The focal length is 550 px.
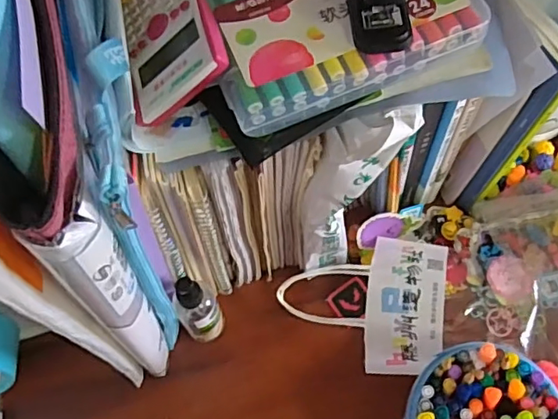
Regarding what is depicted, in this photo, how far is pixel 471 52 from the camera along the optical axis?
0.38 meters

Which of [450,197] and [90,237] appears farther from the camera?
[450,197]

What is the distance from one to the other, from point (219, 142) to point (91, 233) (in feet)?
0.39

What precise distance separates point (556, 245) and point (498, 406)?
0.26 metres

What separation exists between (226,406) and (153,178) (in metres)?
0.29

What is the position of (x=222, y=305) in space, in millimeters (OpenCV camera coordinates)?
(-60, 102, 611)

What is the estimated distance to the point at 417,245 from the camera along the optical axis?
597 millimetres

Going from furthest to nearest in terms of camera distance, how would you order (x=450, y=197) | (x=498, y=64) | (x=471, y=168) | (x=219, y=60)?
(x=450, y=197), (x=471, y=168), (x=498, y=64), (x=219, y=60)

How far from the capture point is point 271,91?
14.12 inches

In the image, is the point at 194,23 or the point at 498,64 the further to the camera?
the point at 498,64

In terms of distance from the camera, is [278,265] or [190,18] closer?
[190,18]

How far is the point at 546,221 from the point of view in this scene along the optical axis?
0.61 meters

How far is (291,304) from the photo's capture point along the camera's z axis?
60.9 centimetres

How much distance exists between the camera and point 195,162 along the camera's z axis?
1.290 ft

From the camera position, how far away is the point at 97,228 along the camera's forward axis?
30.8cm

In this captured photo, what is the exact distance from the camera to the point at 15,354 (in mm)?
556

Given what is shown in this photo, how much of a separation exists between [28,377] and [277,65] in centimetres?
42.6

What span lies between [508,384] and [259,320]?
26.6 centimetres

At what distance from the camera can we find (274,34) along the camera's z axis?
364 mm

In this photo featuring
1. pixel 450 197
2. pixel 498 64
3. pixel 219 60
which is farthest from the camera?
pixel 450 197

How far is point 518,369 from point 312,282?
239 mm

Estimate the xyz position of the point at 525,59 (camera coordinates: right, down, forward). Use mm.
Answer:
(202, -123, 424)

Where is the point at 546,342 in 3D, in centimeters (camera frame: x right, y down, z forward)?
(29.0, 14.4, 57.5)
